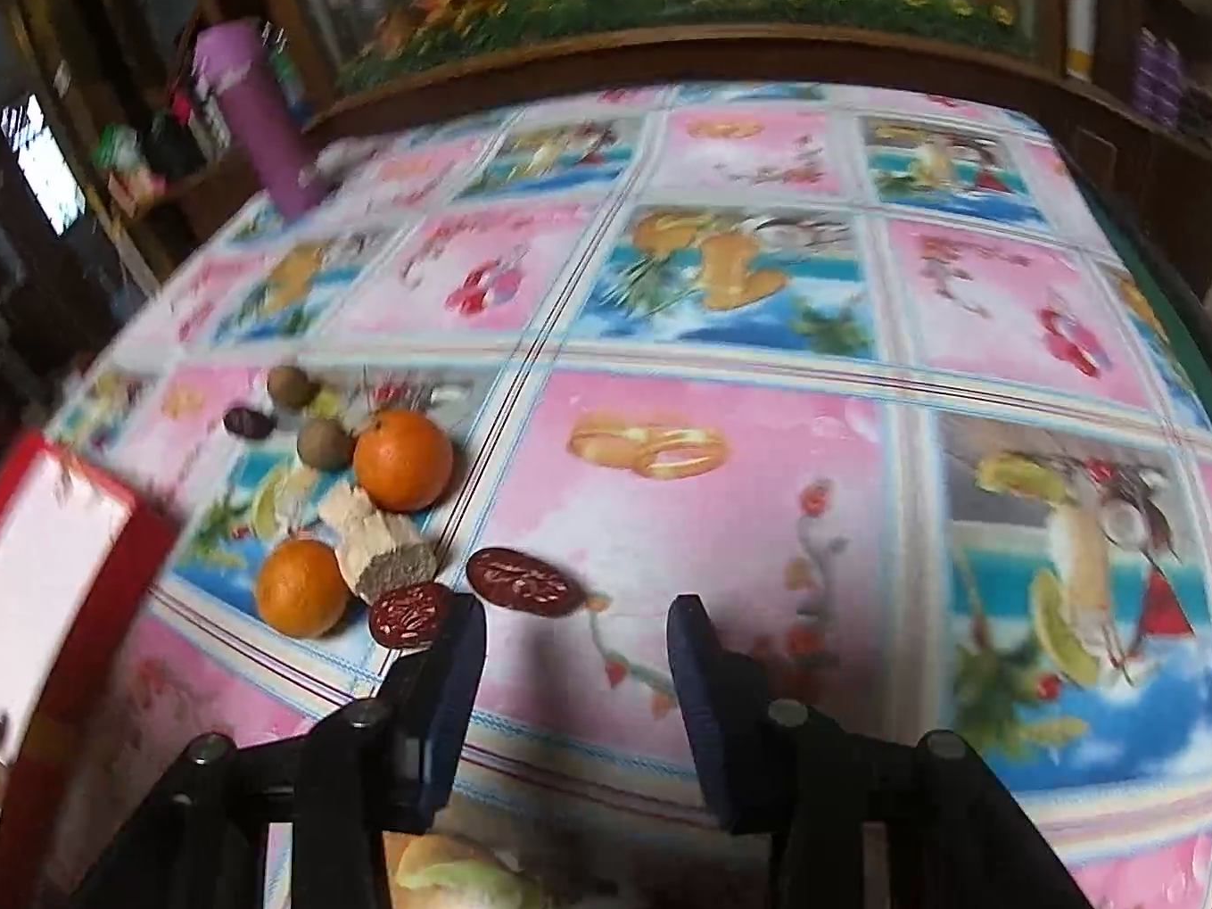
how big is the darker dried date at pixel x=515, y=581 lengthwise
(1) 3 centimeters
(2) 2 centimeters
(1)
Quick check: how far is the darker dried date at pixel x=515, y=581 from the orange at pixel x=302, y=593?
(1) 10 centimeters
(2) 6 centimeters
(2)
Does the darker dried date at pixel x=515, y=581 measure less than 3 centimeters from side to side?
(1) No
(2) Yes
(2)
